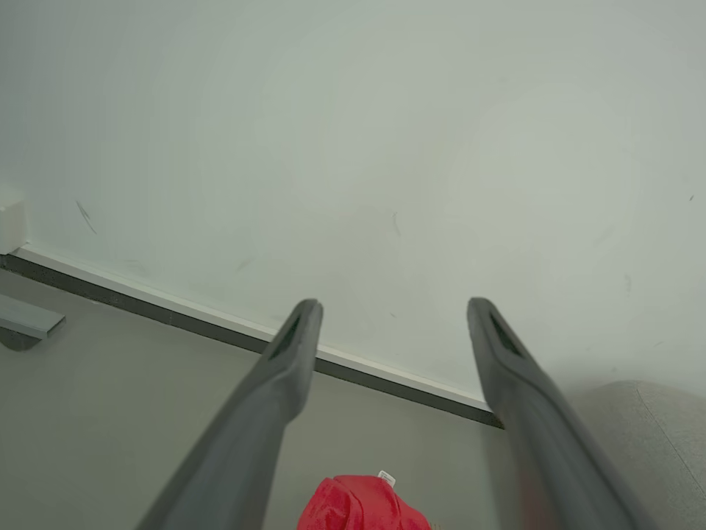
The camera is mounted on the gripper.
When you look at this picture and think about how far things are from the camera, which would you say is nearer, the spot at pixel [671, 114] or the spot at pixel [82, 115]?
the spot at pixel [671, 114]
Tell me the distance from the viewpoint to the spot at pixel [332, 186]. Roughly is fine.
52 cm
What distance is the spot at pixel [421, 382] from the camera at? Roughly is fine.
72 cm
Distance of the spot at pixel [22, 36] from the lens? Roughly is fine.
45 cm
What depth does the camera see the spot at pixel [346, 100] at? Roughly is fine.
46 cm
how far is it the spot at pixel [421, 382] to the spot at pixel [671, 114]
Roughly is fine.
60 cm
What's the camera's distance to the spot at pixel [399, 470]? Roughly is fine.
62 cm
